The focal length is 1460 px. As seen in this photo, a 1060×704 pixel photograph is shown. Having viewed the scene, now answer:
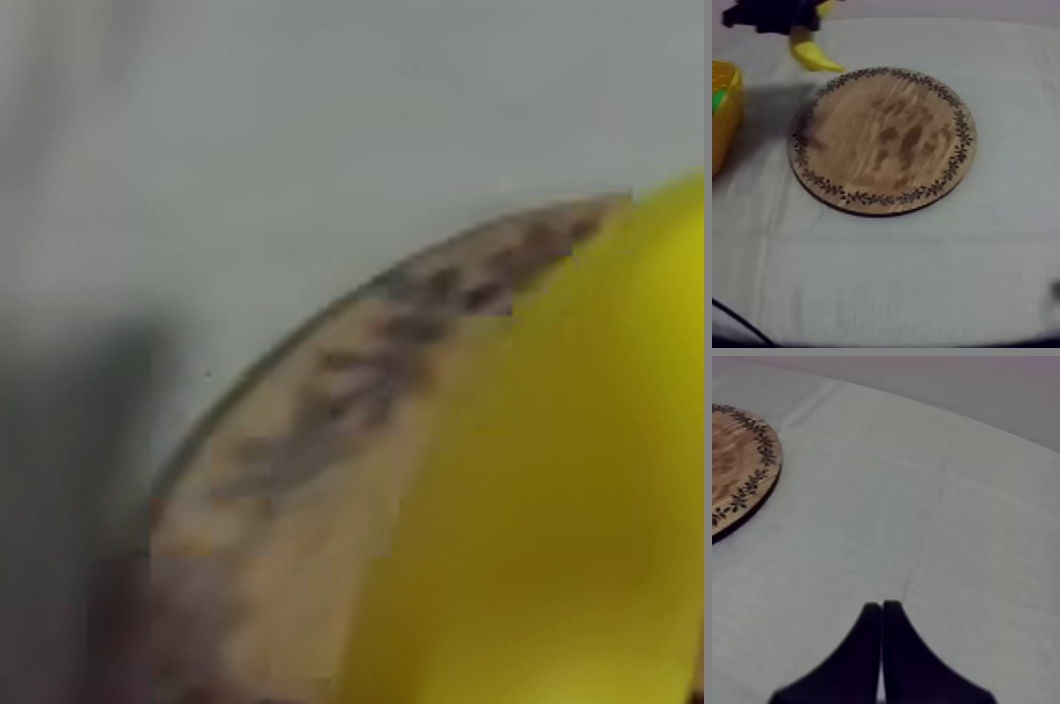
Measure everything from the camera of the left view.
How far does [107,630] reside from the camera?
343 millimetres

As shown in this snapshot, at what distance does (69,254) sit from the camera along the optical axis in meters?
0.366

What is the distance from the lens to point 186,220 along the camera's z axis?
37.2 centimetres

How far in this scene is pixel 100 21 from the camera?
38.2 cm

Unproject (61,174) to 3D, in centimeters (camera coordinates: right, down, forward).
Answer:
(-7.5, -4.5, 37.1)

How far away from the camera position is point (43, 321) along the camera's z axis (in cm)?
36.0

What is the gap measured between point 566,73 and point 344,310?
0.313 feet

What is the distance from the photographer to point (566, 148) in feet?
1.274

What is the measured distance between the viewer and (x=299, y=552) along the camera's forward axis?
349mm

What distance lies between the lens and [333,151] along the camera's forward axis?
381 mm

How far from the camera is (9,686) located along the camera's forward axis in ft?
1.109

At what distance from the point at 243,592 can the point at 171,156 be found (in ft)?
0.374

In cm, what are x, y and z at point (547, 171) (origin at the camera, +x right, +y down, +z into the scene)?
(5.2, -4.8, 38.6)

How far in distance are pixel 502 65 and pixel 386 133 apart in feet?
0.128

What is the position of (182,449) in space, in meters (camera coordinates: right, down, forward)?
(-0.041, 0.024, 0.353)

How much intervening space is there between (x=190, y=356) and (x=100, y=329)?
2.4 cm
